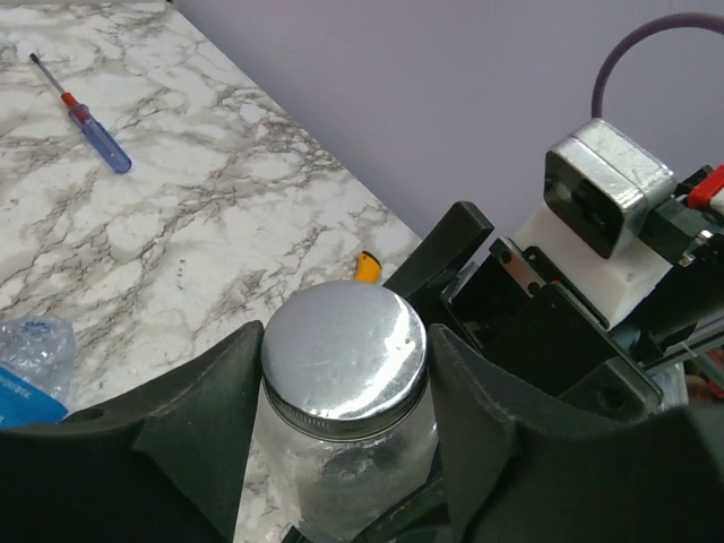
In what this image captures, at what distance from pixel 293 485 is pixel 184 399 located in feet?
0.282

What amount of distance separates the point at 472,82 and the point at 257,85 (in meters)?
0.378

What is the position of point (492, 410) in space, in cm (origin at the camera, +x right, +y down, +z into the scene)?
(2.2, 2.3, 7.8)

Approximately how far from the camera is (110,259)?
45.9cm

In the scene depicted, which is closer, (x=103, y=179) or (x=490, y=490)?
(x=490, y=490)

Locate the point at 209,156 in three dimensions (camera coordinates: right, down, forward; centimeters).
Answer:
(-21.9, -16.9, 62.0)

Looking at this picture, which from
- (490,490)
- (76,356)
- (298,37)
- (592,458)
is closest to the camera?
(592,458)

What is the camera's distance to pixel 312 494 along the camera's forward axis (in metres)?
0.153

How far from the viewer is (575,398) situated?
165 millimetres

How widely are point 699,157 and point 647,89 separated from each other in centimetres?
11.2

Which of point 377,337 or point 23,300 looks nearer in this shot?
point 377,337

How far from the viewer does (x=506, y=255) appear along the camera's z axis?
20.9cm

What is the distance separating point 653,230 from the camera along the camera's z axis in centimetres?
16.0

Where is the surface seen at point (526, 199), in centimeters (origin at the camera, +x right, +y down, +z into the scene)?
(25.6, -12.3, 70.4)

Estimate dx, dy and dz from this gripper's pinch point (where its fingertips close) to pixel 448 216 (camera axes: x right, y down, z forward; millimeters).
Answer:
(46, -47, 60)

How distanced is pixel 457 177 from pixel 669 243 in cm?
60.1

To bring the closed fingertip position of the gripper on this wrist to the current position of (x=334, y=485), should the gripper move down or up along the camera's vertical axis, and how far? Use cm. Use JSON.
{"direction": "down", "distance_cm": 5.0}

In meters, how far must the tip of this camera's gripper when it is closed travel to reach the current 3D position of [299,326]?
0.017

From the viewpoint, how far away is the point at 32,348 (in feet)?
1.102

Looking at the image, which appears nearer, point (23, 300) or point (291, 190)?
point (23, 300)

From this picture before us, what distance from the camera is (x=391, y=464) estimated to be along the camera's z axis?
0.470ft

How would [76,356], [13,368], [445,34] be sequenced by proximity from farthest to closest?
1. [445,34]
2. [76,356]
3. [13,368]

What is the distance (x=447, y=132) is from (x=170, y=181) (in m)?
0.423

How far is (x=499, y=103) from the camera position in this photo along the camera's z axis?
0.655m

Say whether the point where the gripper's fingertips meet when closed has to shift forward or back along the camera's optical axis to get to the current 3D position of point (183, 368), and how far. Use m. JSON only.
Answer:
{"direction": "back", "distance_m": 0.047}

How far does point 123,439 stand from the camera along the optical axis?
6.3 cm

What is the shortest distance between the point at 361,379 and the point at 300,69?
0.765m
